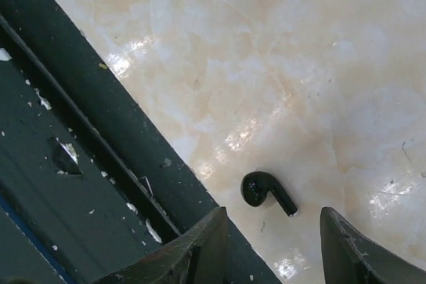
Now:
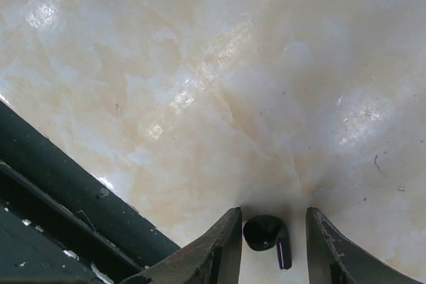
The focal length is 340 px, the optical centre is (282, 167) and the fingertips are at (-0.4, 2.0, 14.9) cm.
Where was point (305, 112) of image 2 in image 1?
[346, 98]
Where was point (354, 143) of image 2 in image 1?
[385, 128]
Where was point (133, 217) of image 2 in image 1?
[188, 184]
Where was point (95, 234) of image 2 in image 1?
[152, 200]
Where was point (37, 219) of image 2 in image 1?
[112, 173]
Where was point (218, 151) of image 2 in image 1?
[270, 125]
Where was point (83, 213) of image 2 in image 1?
[146, 179]
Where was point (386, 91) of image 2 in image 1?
[415, 86]
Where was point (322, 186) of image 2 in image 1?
[354, 165]
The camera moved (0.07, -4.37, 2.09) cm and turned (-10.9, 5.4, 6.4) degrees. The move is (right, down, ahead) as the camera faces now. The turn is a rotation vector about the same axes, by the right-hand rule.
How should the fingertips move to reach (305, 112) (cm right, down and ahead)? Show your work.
Match in image 1: (346, 98)
Lens distortion: small
Without the rotation = (346, 98) rotated by (10.9, -5.4, -6.4) degrees = (304, 23)
Shift in y = 23 − 112 = -89 px
Pixels from centre = 23 − 167 = -144 px
Depth = (focal length × move down − pixels from centre × move ahead) ÷ shift = (340 × (-4.37) − (-144) × 2.09) ÷ (-89) = (-1485.8 − (-300.96)) ÷ (-89) = -1184.84 ÷ (-89) = 13.3 cm
Right of the camera = (x − centre x) × depth ÷ focal length = (305 − 282) × 13.3 ÷ 340 = 0.9 cm
Down from the camera = (y − centre y) × depth ÷ focal length = (112 − 167) × 13.3 ÷ 340 = -2.2 cm
Offset = (right, down, depth) − fingertips = (0.9, -2.2, 13.3) − (-0.4, 2.0, 14.9) = (1.3, -4.2, -1.6) cm
If I closed now, would that point be between the fingertips? no
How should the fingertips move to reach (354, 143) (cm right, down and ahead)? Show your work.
Match in image 1: (385, 128)
Lens distortion: small
Without the rotation = (385, 128) rotated by (10.9, -5.4, -6.4) degrees = (346, 52)
Shift in y = 52 − 143 = -91 px
Pixels from centre = 52 − 167 = -115 px
Depth = (focal length × move down − pixels from centre × move ahead) ÷ shift = (340 × (-4.37) − (-115) × 2.09) ÷ (-91) = (-1485.8 − (-240.35)) ÷ (-91) = -1245.45 ÷ (-91) = 13.7 cm
Right of the camera = (x − centre x) × depth ÷ focal length = (354 − 282) × 13.7 ÷ 340 = 2.9 cm
Down from the camera = (y − centre y) × depth ÷ focal length = (143 − 167) × 13.7 ÷ 340 = -1.0 cm
Offset = (right, down, depth) − fingertips = (2.9, -1.0, 13.7) − (-0.4, 2.0, 14.9) = (3.3, -3.0, -1.2) cm
If I closed now, would that point be between the fingertips? no
